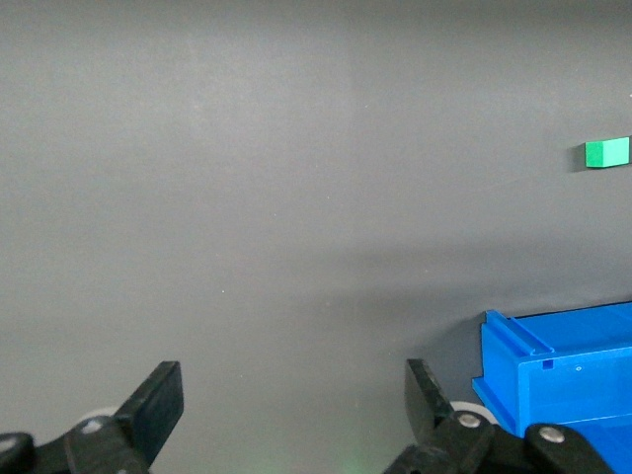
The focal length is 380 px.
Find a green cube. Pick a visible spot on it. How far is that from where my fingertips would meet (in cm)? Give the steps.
Where the fingertips would meet: pixel (295, 385), depth ~ 16.4 cm
Green cube: pixel (606, 153), depth ~ 52.4 cm
Ahead = object depth - fingertip depth = 52.4 - 16.4 = 36.0 cm
Right of the fingertips ~ 40.8 cm
Down from the fingertips ~ -18.3 cm
Total distance = sqrt(ahead**2 + right**2 + down**2) = sqrt(36.0**2 + 40.8**2 + (-18.3)**2) = 57.4 cm
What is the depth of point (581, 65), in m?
0.520
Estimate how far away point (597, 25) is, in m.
0.509
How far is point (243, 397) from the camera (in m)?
0.618
